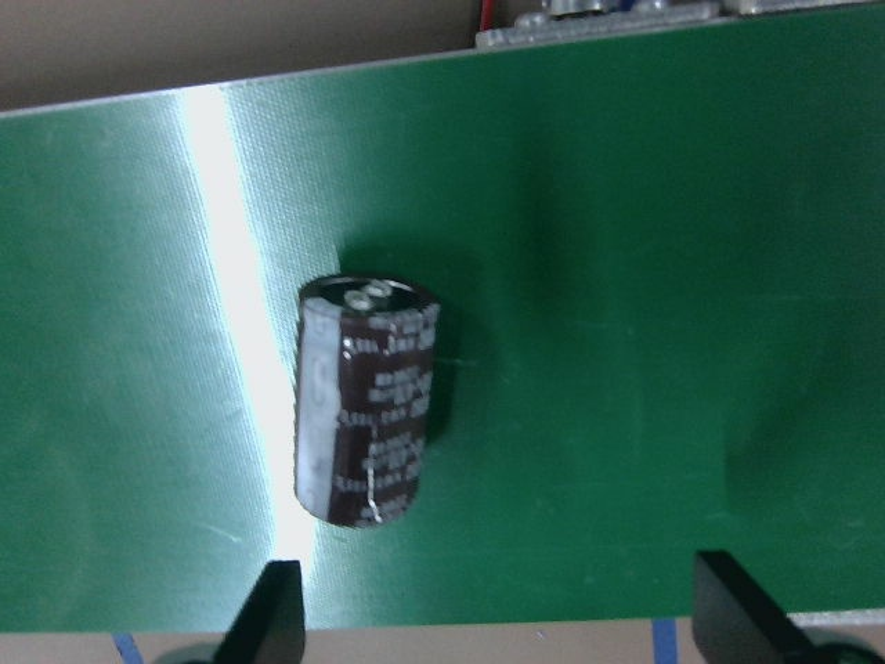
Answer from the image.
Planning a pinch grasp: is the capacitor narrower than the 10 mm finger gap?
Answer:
Nope.
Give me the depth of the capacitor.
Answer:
Approx. 126 mm.
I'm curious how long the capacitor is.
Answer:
Approx. 56 mm.
